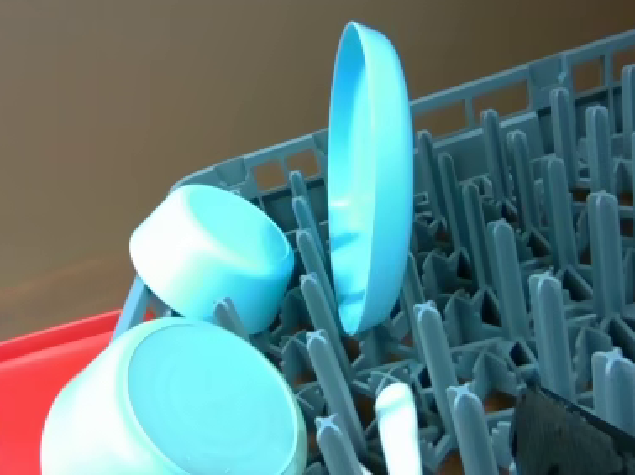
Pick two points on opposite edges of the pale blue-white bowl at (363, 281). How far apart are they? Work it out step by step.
True span ≈ 15.3 cm
Edge pixels: (370, 29), (370, 326)
Span in pixels = 326 − 29 = 297 px
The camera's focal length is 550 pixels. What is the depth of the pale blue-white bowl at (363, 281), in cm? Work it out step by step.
Distance from the camera = focal length × true span / span in pixels = 550 × 15.3 / 297 = 28.3 cm
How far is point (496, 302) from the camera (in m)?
0.345
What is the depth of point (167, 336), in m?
0.249
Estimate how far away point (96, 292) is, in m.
0.591
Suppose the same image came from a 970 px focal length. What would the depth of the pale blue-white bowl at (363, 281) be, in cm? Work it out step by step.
Distance from the camera = focal length × true span / span in pixels = 970 × 15.3 / 297 = 50.0 cm
